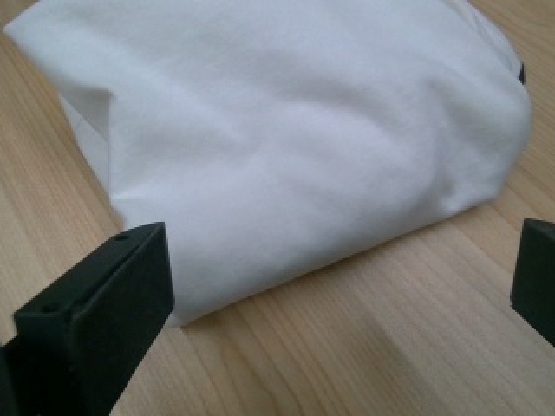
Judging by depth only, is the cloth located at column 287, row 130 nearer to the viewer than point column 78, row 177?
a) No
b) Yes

b) Yes

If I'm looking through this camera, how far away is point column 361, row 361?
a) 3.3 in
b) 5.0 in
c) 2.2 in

b) 5.0 in

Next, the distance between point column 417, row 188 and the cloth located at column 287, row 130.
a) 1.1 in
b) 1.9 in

b) 1.9 in

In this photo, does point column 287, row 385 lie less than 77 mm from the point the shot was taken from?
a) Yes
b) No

b) No

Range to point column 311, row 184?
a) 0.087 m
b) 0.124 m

b) 0.124 m

